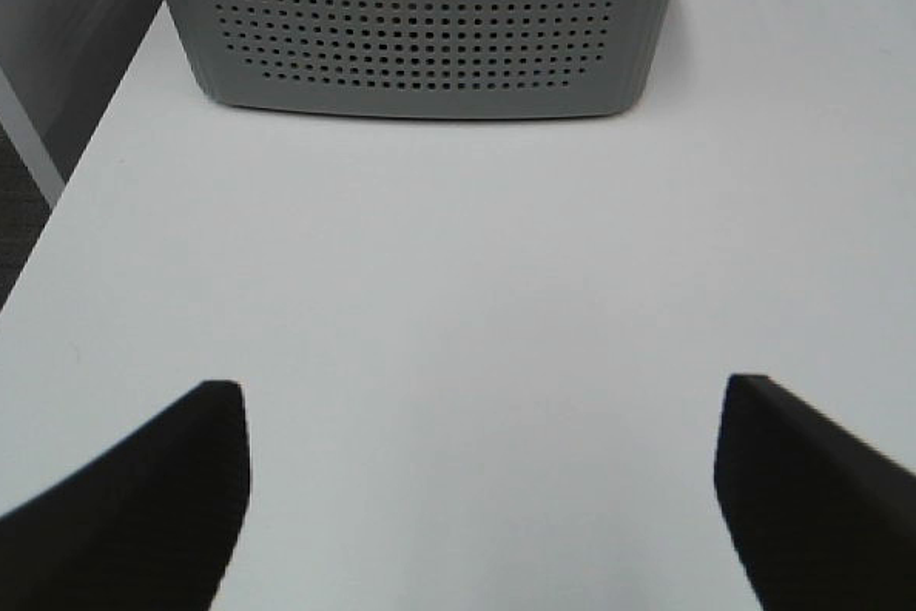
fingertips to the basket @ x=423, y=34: 15.6 in
